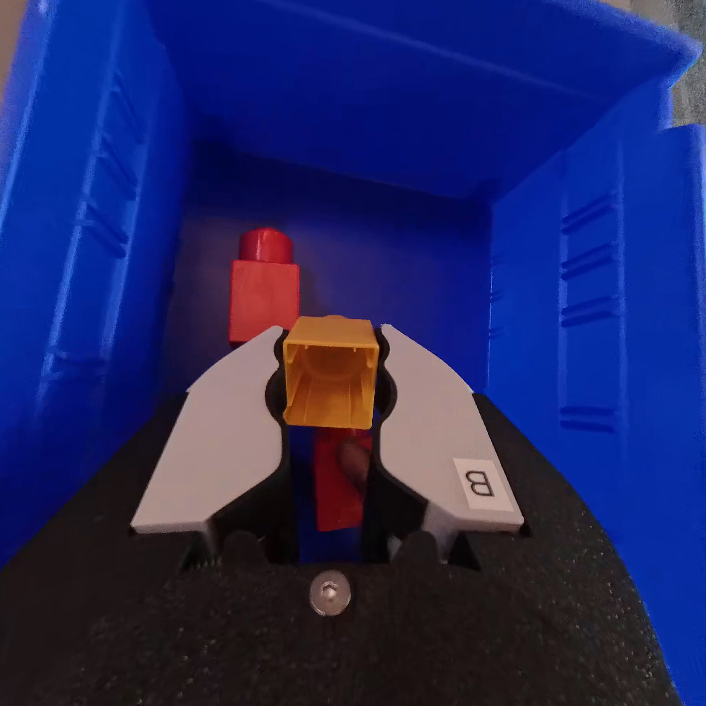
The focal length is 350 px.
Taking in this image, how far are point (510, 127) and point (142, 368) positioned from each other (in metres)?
0.21

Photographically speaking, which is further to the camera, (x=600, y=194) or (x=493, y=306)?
(x=493, y=306)

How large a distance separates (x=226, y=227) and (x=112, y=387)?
103 millimetres

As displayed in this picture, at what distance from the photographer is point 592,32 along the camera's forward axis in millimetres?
132

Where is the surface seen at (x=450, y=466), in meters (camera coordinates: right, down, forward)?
(0.020, 0.024, 0.075)

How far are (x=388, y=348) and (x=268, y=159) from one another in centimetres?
14.9

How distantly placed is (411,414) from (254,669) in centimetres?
5.8

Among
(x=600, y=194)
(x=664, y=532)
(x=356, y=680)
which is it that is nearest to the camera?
(x=356, y=680)

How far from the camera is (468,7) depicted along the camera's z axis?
0.412 feet

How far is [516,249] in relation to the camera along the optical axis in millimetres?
203

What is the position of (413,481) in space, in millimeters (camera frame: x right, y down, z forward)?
(12, 26, 71)

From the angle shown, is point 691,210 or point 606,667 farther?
point 691,210

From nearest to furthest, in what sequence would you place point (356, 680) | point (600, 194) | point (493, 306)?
point (356, 680)
point (600, 194)
point (493, 306)

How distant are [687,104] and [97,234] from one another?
1.98 meters

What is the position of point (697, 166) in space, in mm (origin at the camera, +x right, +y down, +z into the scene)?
(121, -66, 128)

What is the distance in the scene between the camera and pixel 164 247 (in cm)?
15.9

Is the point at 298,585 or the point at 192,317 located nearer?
the point at 298,585

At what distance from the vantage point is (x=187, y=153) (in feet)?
0.57

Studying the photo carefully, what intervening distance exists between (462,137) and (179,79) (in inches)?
5.39

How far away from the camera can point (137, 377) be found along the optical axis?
0.15m

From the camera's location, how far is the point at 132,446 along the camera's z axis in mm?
74

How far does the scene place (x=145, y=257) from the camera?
14.0 cm

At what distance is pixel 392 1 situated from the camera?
0.408 feet
